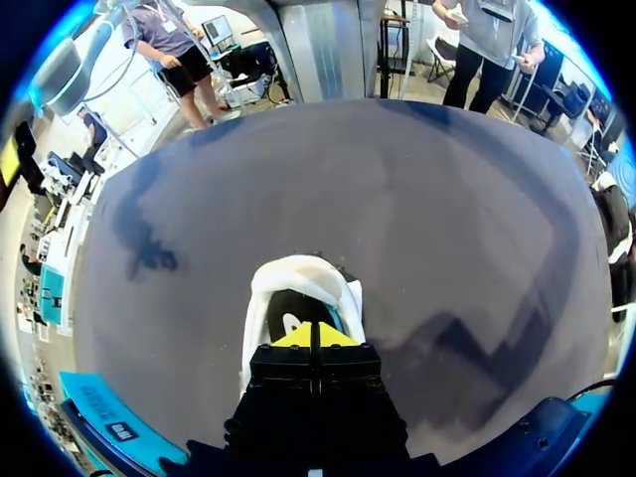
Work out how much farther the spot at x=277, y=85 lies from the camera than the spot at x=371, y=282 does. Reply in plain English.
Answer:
The spot at x=277, y=85 sits 59.0 in further back.
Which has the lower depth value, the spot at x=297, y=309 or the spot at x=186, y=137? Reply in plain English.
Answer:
The spot at x=297, y=309 is in front.
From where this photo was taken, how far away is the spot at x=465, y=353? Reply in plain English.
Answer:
Estimated at 6.5 in.
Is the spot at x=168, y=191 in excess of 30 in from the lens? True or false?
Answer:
False.
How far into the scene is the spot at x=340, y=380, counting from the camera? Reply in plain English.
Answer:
The camera is 2.7 in from the spot at x=340, y=380.
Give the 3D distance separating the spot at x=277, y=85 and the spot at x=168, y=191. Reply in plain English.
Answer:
approx 81.5 in
